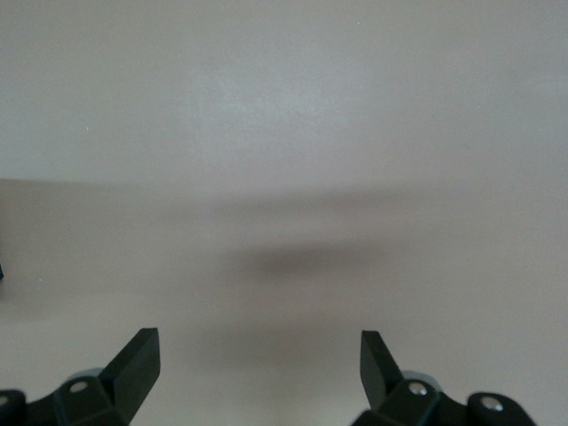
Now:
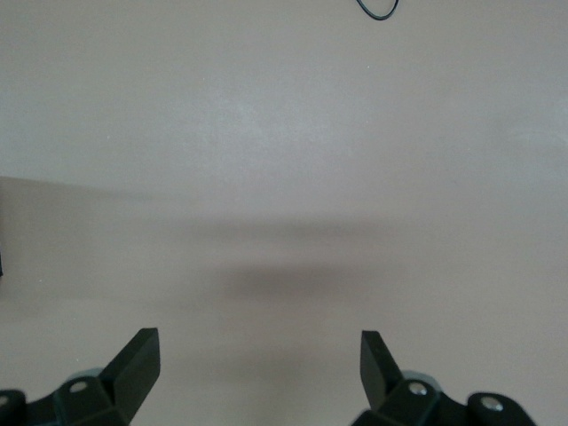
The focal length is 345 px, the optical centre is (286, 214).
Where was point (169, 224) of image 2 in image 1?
[159, 215]
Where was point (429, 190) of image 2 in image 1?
[436, 156]
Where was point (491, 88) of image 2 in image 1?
[502, 33]
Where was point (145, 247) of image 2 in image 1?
[139, 239]
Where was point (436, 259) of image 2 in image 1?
[447, 231]
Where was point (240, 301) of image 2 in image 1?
[240, 288]
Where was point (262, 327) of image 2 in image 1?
[265, 314]
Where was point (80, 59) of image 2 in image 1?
[48, 46]
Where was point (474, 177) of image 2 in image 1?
[486, 138]
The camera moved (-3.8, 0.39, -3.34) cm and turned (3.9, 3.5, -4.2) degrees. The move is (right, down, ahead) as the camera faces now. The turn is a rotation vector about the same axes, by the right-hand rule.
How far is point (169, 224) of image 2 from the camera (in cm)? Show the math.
Match in image 1: (159, 215)
Lens distortion: small
With the camera's turn undone = (159, 215) rotated by (-3.9, -3.5, 4.2) degrees = (134, 228)
Parallax in x = 134 − 169 = -35 px
Pixels from centre = 134 − 286 = -152 px
Depth = (focal length × move right − pixels from centre × move ahead) ÷ parallax = (345 × (-3.8) − (-152) × (-3.34)) ÷ (-35) = (-1311 − 507.68) ÷ (-35) = -1818.68 ÷ (-35) = 52.0 cm
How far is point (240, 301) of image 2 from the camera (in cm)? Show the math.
Match in image 1: (240, 288)
Lens distortion: small
With the camera's turn undone = (240, 288) rotated by (-3.9, -3.5, 4.2) degrees = (211, 309)
Parallax in x = 211 − 240 = -29 px
Pixels from centre = 211 − 286 = -75 px
Depth = (focal length × move right − pixels from centre × move ahead) ÷ parallax = (345 × (-3.8) − (-75) × (-3.34)) ÷ (-29) = (-1311 − 250.5) ÷ (-29) = -1561.5 ÷ (-29) = 53.8 cm
